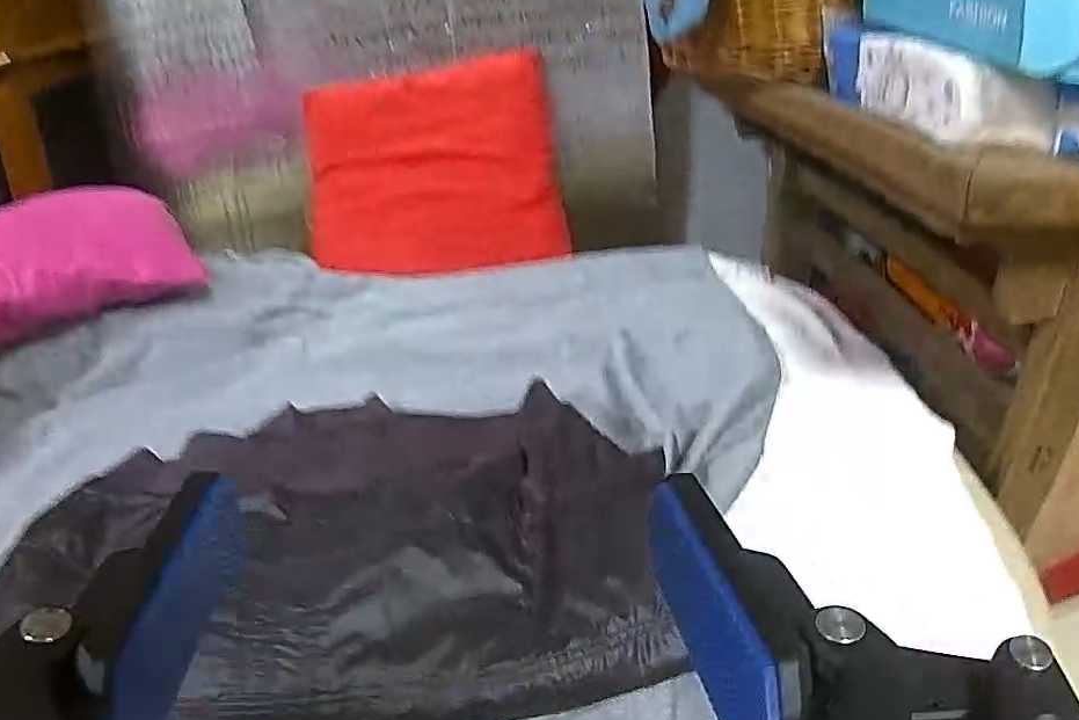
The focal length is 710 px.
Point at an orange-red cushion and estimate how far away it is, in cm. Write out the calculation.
Position in the image: (431, 169)
Endpoints: (312, 189), (553, 152)
Size in the image = sqrt((553 - 312)^2 + (189 - 152)^2) = 244 px
Physical size: about 40.0 cm
Distance = focal length * physical size / size in the image = 710 * 40.0 / 244 = 116.4 cm
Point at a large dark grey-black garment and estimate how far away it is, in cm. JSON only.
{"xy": [437, 573], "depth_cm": 41.6}
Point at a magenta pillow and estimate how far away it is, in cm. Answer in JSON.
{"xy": [38, 263], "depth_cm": 79.5}
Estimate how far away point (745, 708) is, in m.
0.071
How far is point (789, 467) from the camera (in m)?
0.538
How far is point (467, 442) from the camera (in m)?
0.615
